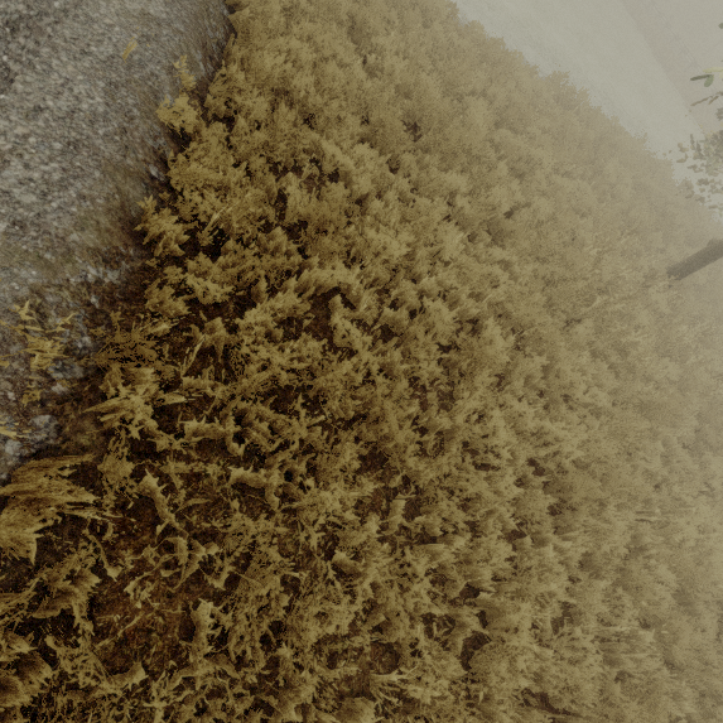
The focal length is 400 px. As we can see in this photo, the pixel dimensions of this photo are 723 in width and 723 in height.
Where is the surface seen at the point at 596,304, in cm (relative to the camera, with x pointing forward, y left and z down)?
(756, -428, -105)

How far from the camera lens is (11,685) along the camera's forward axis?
2273 mm

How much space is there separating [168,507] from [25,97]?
3.76 metres

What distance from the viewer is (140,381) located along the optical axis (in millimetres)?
3225

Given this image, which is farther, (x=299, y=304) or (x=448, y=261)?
(x=448, y=261)

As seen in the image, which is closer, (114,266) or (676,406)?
(114,266)

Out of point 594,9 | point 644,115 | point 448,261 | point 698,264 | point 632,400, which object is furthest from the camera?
point 594,9

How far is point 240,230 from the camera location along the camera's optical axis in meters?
4.30

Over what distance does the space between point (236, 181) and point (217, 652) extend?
15.1 ft

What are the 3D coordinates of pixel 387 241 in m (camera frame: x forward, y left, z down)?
(5.00, -0.32, -1.50)

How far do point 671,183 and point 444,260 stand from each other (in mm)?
14818

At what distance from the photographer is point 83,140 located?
352 cm

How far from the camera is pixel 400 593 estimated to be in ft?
12.3

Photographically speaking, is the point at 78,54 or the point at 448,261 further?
the point at 448,261

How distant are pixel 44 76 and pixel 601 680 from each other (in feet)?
27.1

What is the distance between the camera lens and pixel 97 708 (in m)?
2.63

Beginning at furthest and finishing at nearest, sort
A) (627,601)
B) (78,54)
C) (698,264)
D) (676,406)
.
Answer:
(698,264) > (676,406) > (627,601) > (78,54)

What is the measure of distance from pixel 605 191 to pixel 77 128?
12219mm

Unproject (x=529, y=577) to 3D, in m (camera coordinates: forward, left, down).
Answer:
(4.56, -1.82, 2.35)

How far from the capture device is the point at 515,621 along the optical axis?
3981 mm

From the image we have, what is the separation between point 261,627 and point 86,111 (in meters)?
4.78

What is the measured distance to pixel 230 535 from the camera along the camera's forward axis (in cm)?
337

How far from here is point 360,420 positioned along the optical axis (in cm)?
441
